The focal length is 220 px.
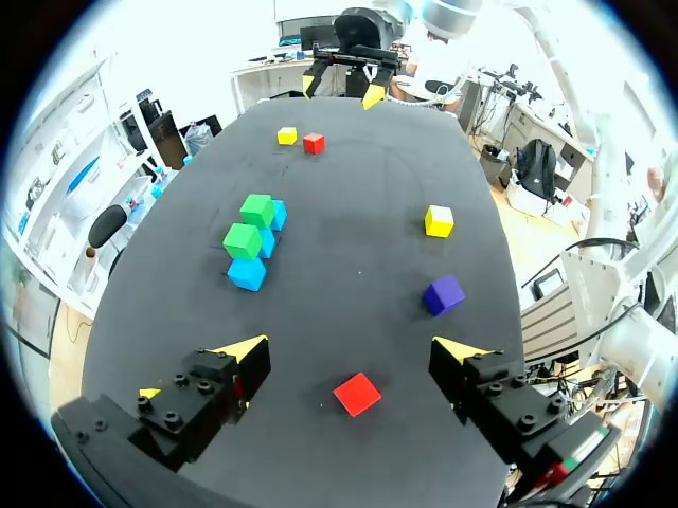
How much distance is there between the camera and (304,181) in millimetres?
349

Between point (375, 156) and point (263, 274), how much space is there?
30.0cm

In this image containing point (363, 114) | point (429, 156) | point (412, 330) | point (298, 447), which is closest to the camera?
point (298, 447)

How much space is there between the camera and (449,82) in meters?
1.366

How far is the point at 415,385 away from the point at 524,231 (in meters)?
1.751

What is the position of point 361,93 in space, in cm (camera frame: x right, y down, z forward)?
(13.5, -177.0, 190.6)

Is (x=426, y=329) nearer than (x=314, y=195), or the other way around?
(x=426, y=329)

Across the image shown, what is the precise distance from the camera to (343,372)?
0.198 m

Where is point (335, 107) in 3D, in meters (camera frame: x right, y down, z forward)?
(-0.041, -0.446, 0.546)

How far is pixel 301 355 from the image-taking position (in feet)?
0.678

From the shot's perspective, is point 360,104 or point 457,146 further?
point 360,104

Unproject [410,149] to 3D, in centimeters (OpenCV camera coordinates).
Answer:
(12.8, -22.8, 41.3)

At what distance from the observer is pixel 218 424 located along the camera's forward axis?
0.158 ft

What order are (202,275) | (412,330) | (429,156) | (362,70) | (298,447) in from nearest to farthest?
(298,447)
(412,330)
(202,275)
(429,156)
(362,70)

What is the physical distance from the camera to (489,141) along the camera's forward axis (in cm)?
201.7

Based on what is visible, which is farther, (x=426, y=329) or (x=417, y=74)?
(x=417, y=74)

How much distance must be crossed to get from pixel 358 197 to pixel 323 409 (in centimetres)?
28.3

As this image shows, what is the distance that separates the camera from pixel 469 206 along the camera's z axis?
327 millimetres

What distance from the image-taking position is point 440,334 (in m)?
0.218

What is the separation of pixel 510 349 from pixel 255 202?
1.159 feet

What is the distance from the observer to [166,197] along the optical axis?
0.344 meters

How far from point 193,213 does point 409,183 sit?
37.7 cm

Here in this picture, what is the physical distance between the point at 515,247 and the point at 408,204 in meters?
1.404
